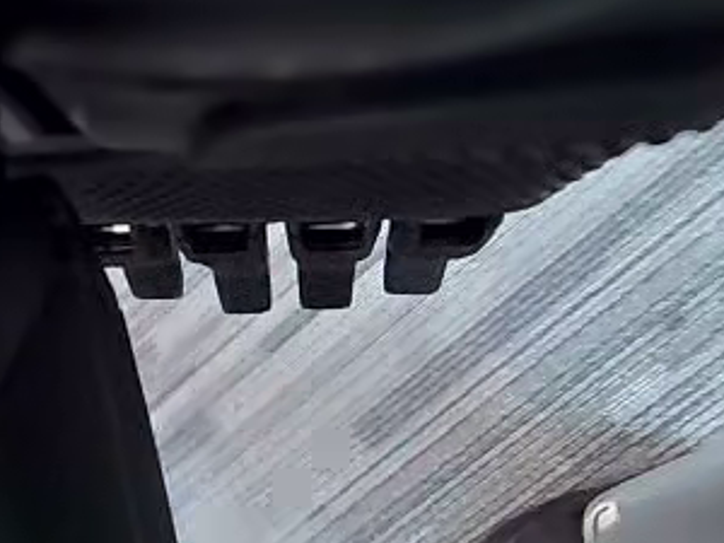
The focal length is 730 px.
How far off is the surface at (568, 237) from whoever took this picture? I need it in centimetres.
Answer: The depth is 58.3 centimetres.
At what distance from the camera does the surface at (365, 491) appear? I need it in centimetres.
Answer: 55.0 centimetres or so.
camera to the surface at (409, 495) distance pls
I need it in centimetres.
Answer: 54.4 centimetres.
depth of the surface at (353, 387)
I need it in centimetres.
Answer: Looks like 57.8 centimetres.
Say the depth of the surface at (693, 264). I need it in centimetres.
Answer: Its depth is about 55.9 centimetres.
Determine the distance from the surface at (329, 450) to the surface at (353, 387). I need it in centimetres.
Answer: Around 5.3 centimetres, point to point.
Could you estimate how much farther the surface at (329, 450) is from the camera than the surface at (25, 257)? I need it in centimetres.
Answer: Around 51.2 centimetres, I think.
